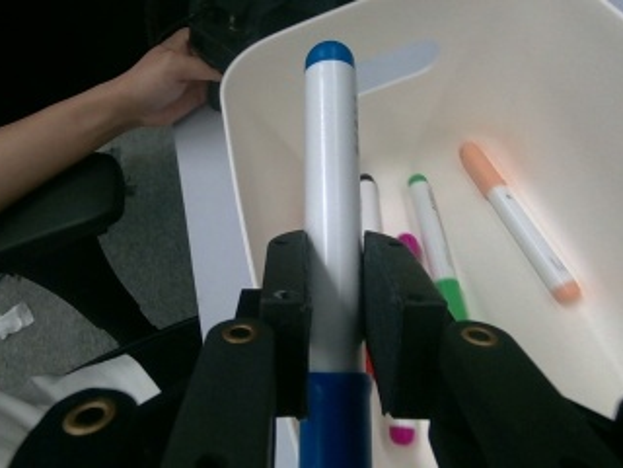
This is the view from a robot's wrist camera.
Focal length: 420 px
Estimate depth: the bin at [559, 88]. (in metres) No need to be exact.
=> ~0.24 m
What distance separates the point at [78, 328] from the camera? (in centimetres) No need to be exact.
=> ~113 cm
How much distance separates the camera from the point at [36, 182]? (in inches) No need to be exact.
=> ~15 in
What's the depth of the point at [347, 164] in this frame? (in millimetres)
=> ~119 mm
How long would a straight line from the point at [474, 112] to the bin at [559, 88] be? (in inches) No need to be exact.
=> ~3 in
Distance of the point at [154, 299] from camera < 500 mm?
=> No
